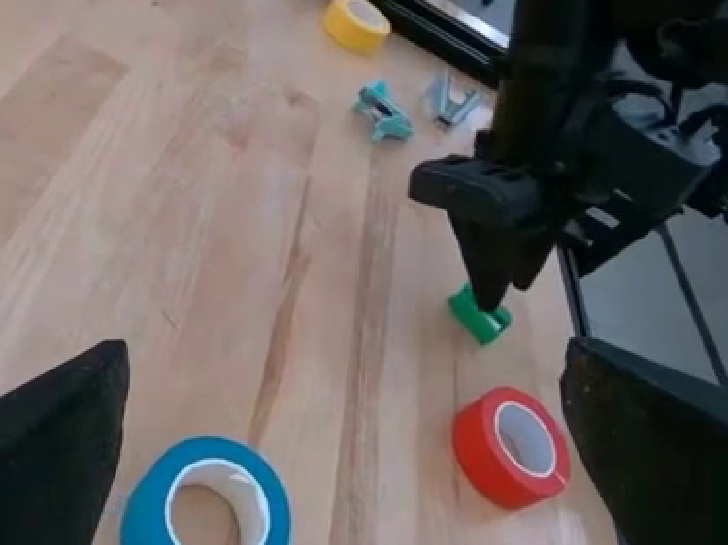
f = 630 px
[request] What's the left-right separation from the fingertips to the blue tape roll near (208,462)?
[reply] Left 3.9 centimetres
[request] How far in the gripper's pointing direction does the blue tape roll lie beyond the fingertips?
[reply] 10.7 centimetres
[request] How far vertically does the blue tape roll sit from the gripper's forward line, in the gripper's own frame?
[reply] Down 10.8 centimetres
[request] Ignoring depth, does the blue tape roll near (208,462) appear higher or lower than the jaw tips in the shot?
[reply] Lower
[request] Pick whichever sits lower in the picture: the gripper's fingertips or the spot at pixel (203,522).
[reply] The spot at pixel (203,522)
